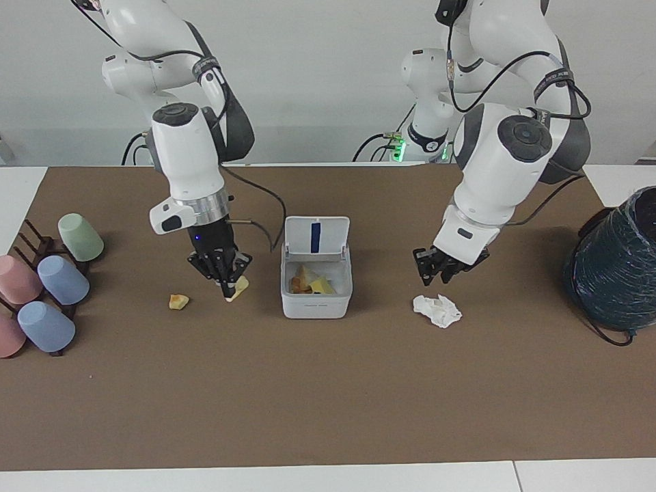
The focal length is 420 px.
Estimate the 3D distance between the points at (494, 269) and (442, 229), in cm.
50.7
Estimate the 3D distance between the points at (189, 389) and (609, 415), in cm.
85.2
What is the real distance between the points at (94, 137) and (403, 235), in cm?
152.9
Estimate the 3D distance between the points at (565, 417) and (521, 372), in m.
0.109
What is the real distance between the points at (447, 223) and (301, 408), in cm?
47.6
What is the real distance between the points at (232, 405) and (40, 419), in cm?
37.2
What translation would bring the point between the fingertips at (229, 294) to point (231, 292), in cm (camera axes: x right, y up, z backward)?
0.7, 0.6, 1.7
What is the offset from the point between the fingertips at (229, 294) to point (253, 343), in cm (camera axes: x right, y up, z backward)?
3.2, -11.8, -10.5
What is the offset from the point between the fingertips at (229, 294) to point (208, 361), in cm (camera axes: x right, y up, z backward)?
-6.1, -15.2, -8.1
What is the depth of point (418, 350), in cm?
91.7
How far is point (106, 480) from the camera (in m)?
0.763
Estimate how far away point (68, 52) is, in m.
1.567
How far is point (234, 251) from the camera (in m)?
0.735
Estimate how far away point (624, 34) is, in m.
1.622
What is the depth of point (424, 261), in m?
0.721
